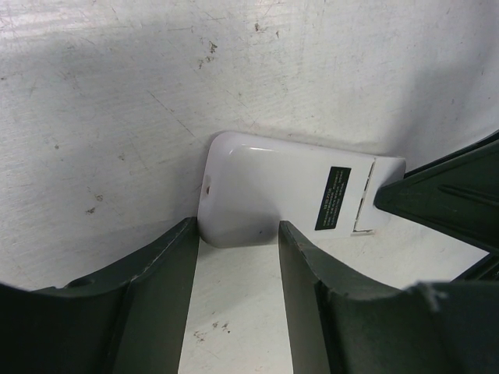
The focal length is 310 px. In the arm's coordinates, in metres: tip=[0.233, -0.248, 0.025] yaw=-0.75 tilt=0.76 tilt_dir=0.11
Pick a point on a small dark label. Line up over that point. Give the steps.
Small dark label: at (338, 174)
Spot straight below the gripper: (237, 225)
Error right in the picture ≈ 0.059 m
Error up in the picture ≈ 0.019 m
Picture right, in the arm's axes = (cos(yaw), sin(yaw)) = (cos(-0.75), sin(-0.75)) = (0.732, -0.682)
Picture up, in the arm's axes = (-sin(yaw), cos(yaw)) = (0.682, 0.732)
Move = error right · picture right + error up · picture up = 0.059 · (0.732, -0.682) + 0.019 · (0.682, 0.732) = (0.056, -0.026) m
New position = tip + move = (0.233, -0.248) + (0.056, -0.026) = (0.289, -0.274) m
Length of the move = √(0.056² + (-0.026)²) = 0.062 m
Lined up already (within 0.02 m)? 0.062 ≥ 0.02, so no
